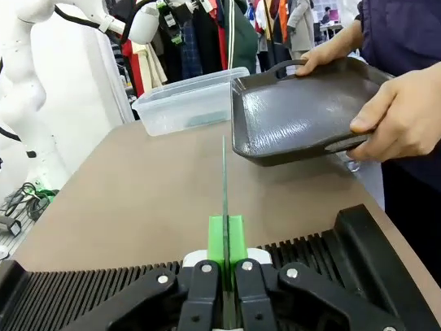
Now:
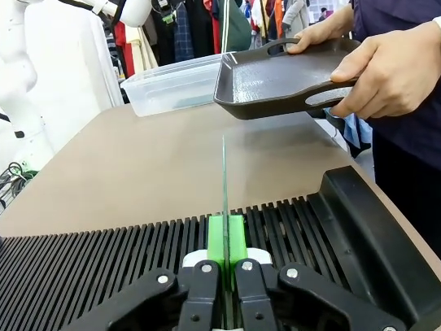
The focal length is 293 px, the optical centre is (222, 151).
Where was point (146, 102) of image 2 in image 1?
[158, 120]
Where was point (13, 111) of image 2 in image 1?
[23, 131]
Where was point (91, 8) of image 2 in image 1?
[98, 26]
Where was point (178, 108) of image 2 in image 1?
[191, 127]
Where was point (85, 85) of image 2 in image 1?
[93, 97]
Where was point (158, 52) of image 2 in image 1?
[164, 61]
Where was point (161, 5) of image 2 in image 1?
[169, 24]
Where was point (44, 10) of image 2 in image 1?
[49, 26]
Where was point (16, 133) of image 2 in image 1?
[28, 153]
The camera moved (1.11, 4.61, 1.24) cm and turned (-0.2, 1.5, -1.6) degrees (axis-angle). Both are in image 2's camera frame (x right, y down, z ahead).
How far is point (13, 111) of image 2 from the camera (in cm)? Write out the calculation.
Match in image 1: (23, 131)
Lens distortion: too large to triangulate
Depth by eye ≈ 78.4 cm
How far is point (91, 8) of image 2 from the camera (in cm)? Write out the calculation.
Match in image 1: (98, 26)
Lens distortion: too large to triangulate
Depth by eye ≈ 81.1 cm
